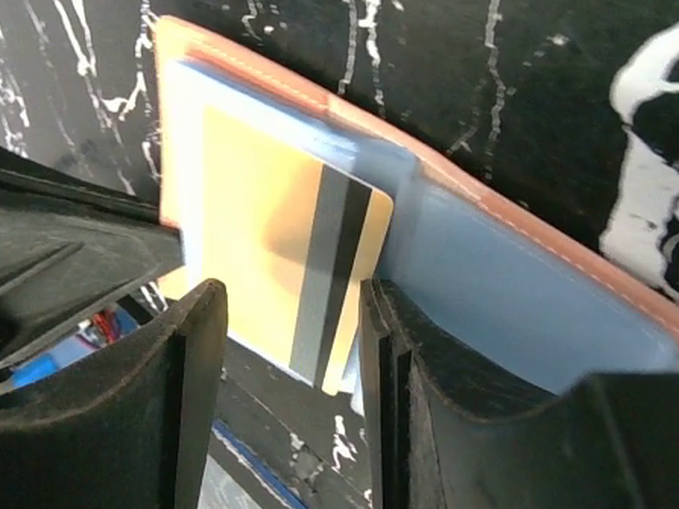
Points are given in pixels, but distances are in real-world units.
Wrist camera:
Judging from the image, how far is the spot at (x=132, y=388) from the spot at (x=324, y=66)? ~0.087 meters
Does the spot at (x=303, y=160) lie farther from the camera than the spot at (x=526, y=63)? yes
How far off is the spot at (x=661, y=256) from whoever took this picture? I'd say 0.103 meters.
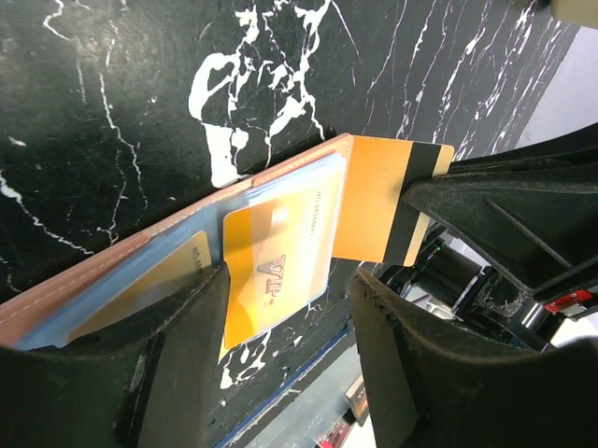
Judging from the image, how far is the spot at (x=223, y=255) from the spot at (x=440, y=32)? ~0.163 meters
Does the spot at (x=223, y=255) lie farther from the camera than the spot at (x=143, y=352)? yes
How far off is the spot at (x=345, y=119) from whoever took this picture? I'd say 0.170 meters.
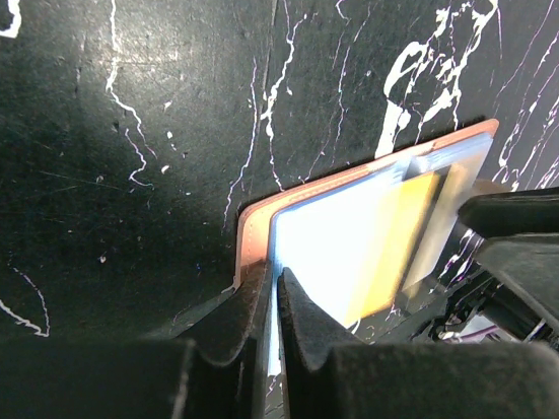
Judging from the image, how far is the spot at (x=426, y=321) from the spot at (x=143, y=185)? ~0.346 meters
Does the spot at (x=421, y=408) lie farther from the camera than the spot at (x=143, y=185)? no
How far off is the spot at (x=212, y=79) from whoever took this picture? I'd say 0.096 meters.
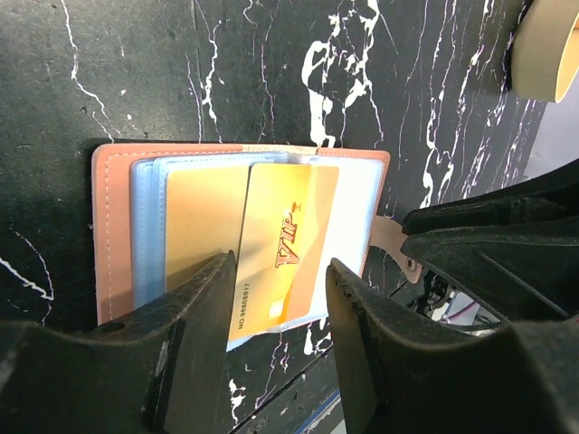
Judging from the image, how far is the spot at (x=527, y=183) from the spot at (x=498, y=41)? ~0.195 meters
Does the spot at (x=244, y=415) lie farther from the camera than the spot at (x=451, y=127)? no
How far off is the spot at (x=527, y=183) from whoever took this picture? I'd say 0.184 meters.
